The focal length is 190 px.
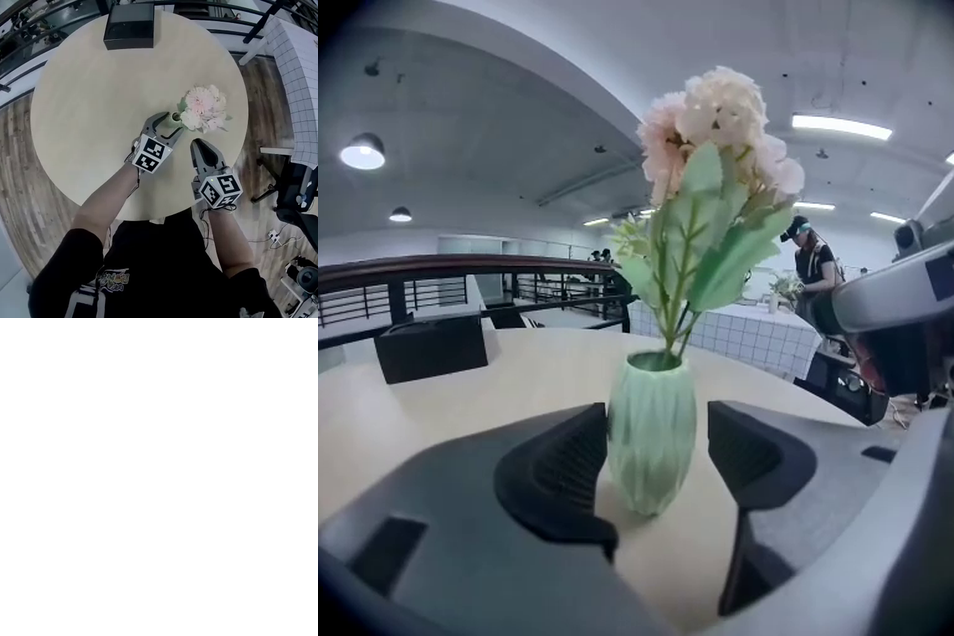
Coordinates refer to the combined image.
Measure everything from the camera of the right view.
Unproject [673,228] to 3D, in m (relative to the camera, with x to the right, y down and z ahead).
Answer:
(0.015, -0.038, 0.074)

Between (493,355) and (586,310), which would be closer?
(493,355)

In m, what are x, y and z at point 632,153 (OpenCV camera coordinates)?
(-0.133, -2.855, 2.646)

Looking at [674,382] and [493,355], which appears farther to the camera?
[493,355]

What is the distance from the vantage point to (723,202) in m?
0.064

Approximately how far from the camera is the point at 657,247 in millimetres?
79

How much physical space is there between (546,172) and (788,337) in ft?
16.362

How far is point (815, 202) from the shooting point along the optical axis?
262.5 cm

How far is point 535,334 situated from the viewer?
49.8 centimetres

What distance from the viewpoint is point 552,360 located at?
35.7 centimetres

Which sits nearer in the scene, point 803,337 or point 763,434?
point 763,434

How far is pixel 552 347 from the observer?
1.398 ft

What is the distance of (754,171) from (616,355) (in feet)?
1.251

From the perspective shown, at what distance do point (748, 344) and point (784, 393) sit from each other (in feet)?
2.169

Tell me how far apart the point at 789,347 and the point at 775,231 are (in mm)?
940

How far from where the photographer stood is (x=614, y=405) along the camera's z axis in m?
0.086

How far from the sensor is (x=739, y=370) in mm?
332
